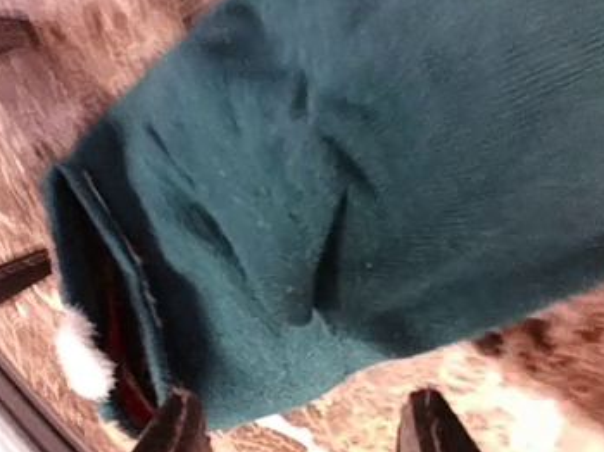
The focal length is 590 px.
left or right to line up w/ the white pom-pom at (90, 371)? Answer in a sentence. Measured against the claw, the white pom-pom at (90, 371) lies left.
